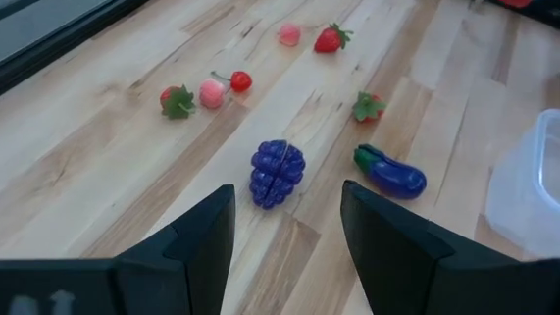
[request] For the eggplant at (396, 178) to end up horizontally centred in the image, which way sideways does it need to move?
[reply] Left
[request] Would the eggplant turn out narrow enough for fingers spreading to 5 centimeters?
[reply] Yes
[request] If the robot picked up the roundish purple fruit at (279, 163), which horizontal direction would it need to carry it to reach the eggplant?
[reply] Right
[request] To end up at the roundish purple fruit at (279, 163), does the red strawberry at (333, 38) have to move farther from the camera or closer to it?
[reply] Closer
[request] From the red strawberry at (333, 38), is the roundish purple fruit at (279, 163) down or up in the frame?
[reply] Down
